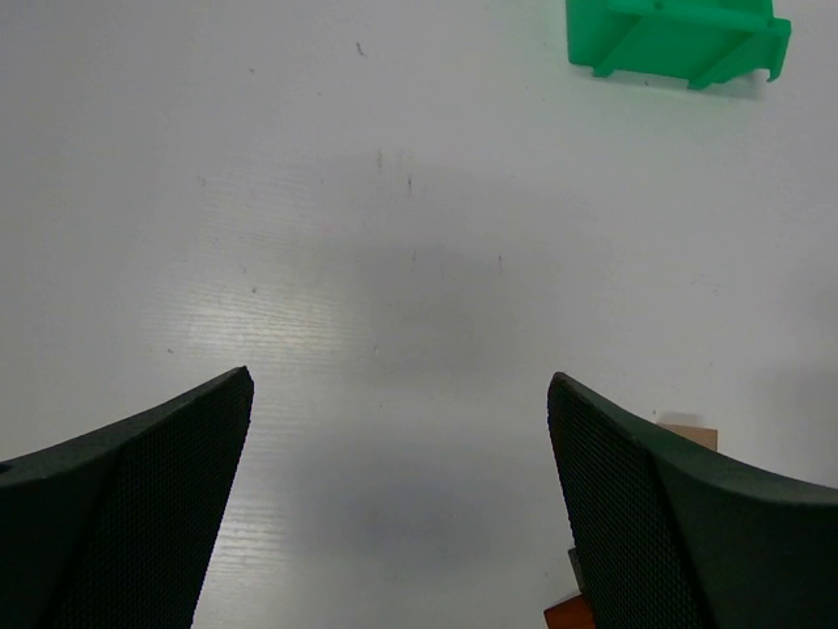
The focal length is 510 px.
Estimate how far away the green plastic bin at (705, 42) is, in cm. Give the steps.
Physical size ≈ 15.8 cm
Opposite edges: (568, 44), (787, 44)
Size in the image = 787 - 568 = 219 px
Depth = focal length · physical size / size in the image = 510 · 15.8 / 219 = 36.8 cm
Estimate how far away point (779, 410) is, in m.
0.405
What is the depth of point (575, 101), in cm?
40.8
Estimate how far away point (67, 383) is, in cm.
31.4
